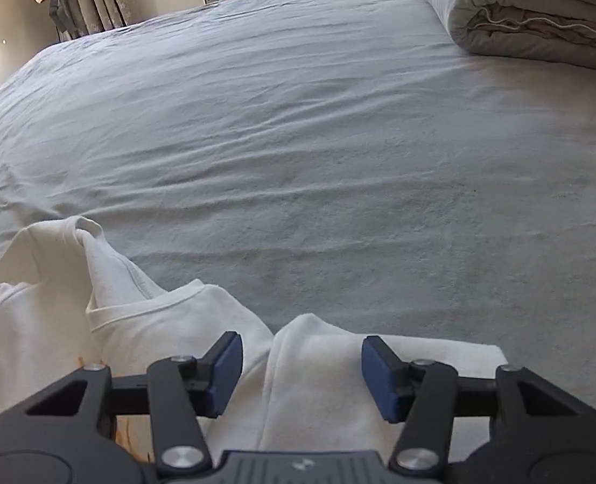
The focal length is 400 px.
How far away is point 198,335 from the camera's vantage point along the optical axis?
175 mm

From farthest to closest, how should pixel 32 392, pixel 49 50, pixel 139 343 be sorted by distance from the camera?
pixel 49 50
pixel 32 392
pixel 139 343

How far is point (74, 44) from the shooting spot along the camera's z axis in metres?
1.200

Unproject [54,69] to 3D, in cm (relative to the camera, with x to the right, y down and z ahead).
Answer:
(-76.5, -54.3, 100.6)

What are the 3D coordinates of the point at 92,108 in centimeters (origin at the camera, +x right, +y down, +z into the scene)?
(-35.9, -23.4, 60.8)

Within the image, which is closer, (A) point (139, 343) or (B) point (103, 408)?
(B) point (103, 408)

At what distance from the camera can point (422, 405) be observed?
0.073 meters

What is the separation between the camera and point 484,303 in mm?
223

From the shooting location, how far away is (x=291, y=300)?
252 millimetres

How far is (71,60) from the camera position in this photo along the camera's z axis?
1.031 m

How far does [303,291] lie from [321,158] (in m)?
0.149

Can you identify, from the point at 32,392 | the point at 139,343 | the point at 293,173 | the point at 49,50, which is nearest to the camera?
the point at 139,343

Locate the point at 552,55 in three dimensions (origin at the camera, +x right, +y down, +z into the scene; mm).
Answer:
(370, -274, 451)

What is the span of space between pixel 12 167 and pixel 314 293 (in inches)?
21.59

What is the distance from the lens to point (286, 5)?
2.901ft

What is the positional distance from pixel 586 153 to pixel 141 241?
41.2 centimetres

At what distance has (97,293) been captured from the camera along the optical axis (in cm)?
21.2

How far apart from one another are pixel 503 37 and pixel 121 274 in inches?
22.04

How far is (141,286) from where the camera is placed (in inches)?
9.37

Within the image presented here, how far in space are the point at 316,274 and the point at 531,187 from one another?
7.45 inches

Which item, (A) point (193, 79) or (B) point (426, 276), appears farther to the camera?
(A) point (193, 79)

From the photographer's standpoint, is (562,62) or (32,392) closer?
(32,392)

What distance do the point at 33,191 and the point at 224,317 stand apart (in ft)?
1.327
